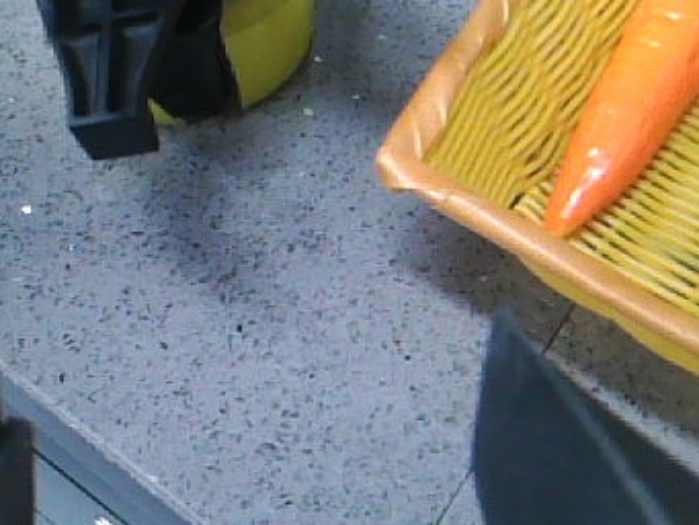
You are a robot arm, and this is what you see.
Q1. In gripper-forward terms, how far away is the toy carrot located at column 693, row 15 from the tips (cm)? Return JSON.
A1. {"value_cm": 25.8}

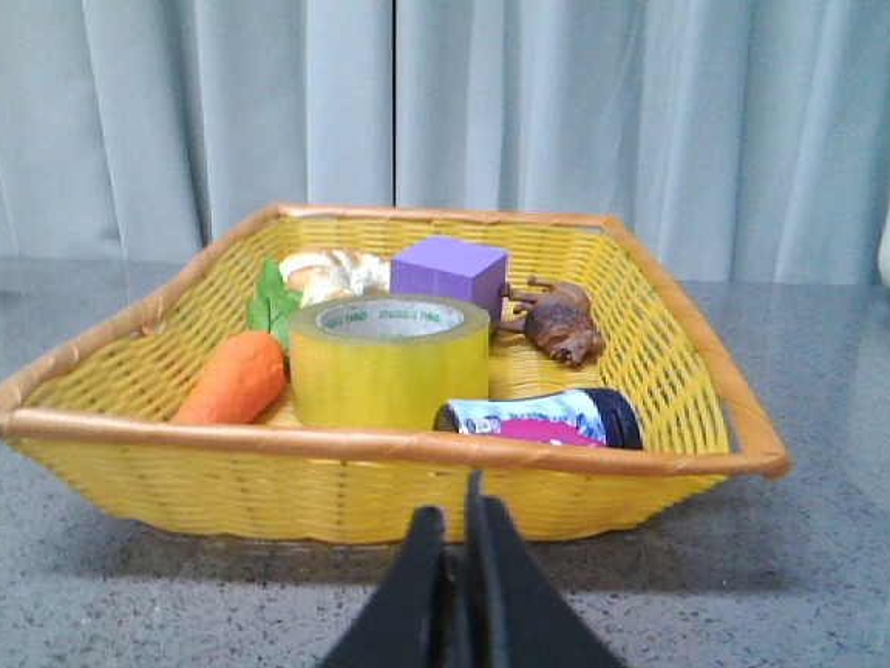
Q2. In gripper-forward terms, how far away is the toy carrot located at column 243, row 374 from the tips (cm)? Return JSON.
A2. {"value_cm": 26.1}

